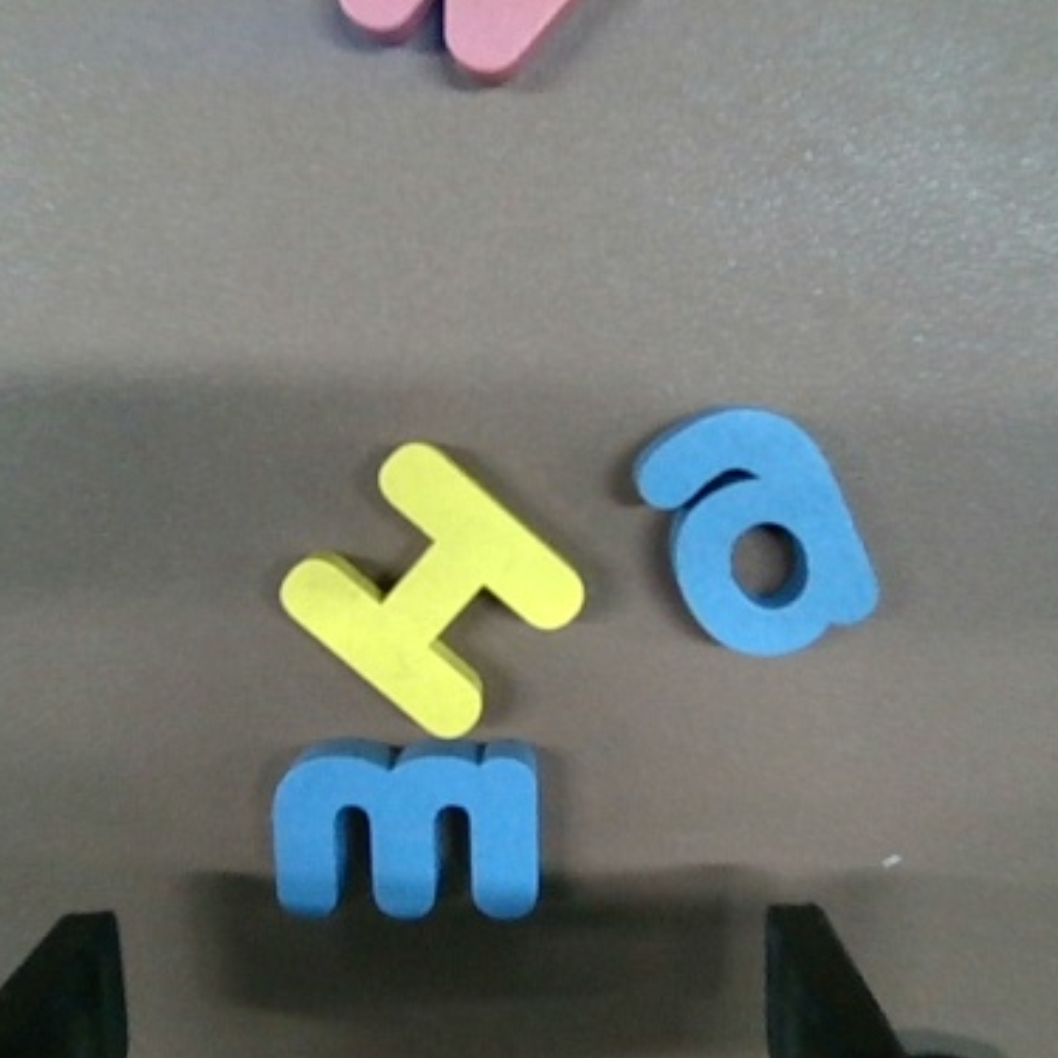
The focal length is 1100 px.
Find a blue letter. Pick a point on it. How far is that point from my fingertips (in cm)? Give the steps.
Where the fingertips would meet: pixel (447, 924), depth ≈ 16.4 cm
Blue letter: pixel (410, 788), depth ≈ 14.9 cm
Ahead = object depth − fingertip depth = 14.9 − 16.4 = -1.5 cm
Right of the fingertips ≈ -0.4 cm
Down from the fingertips ≈ -2.4 cm
Distance = √(ahead² + right² + down²) = √((-1.5)² + (-0.4)² + (-2.4)²) = 2.9 cm
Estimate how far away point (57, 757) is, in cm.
15.7
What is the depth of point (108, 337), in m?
0.146
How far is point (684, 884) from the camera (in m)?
0.158
